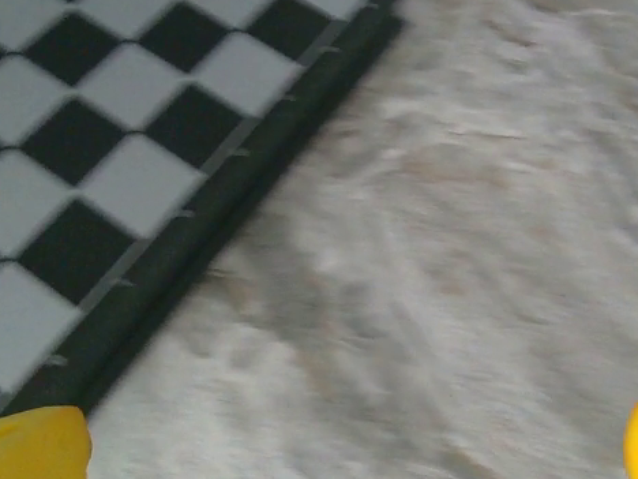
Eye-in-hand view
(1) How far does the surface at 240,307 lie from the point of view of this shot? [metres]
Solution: 0.272
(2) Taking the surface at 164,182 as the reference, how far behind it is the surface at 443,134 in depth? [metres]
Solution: 0.064
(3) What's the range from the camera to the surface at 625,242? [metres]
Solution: 0.293
